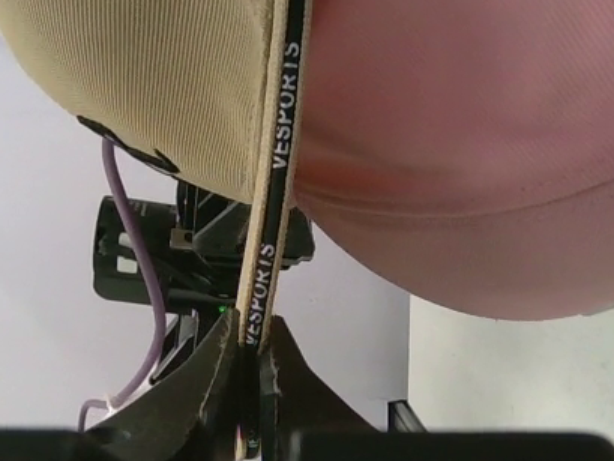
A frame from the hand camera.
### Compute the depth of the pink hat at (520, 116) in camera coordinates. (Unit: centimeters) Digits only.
14.6

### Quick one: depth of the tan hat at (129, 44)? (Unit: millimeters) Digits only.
132

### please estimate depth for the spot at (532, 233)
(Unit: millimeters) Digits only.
159

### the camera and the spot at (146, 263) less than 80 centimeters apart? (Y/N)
Y

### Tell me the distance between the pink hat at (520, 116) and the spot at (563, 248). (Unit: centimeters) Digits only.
3.9

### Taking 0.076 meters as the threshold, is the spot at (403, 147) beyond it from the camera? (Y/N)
Y

